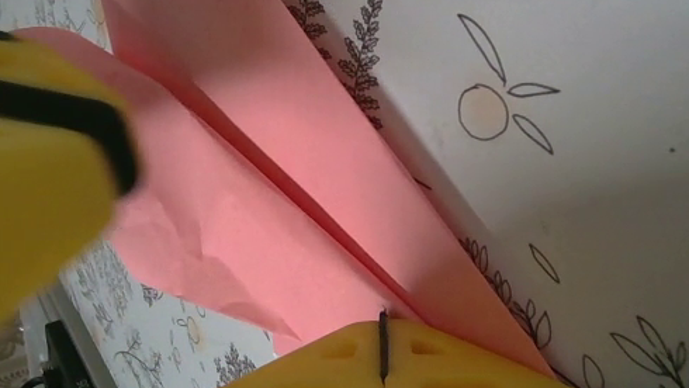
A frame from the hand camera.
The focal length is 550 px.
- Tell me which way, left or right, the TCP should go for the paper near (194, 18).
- Left
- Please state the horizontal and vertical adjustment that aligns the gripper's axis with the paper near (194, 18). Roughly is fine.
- 5 centimetres to the left / 4 centimetres up
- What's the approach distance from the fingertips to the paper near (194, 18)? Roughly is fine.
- About 6 centimetres
